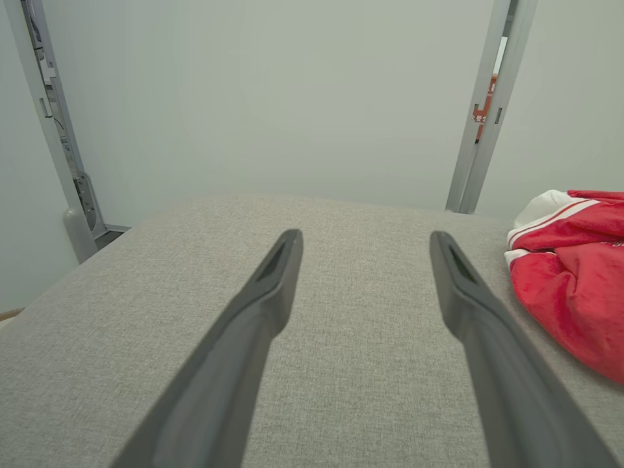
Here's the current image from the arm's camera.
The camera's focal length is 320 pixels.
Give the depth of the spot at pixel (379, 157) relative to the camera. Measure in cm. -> 73.1 cm
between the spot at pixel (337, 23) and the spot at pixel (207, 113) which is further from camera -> the spot at pixel (207, 113)
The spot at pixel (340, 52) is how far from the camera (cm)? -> 64.1 cm
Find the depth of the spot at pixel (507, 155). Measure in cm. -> 67.0 cm
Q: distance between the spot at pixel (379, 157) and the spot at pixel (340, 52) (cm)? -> 23.9 cm
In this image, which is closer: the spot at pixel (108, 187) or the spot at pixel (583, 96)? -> the spot at pixel (583, 96)
